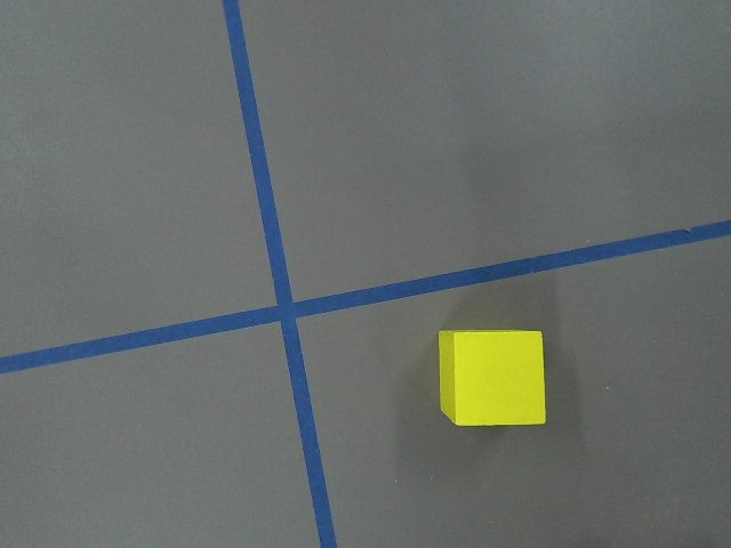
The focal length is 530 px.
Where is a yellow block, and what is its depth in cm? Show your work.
Pixel: (491, 370)
Opposite edges: (439, 378), (542, 376)
Size in pixels = √((542 - 439)² + (378 - 376)²) = 103 px
Actual size ≈ 6.0 cm
Distance = focal length · actual size / size in pixels = 530 · 6.0 / 103 = 30.9 cm
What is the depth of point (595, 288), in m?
0.343
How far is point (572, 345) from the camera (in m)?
0.341
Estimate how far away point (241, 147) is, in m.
0.339
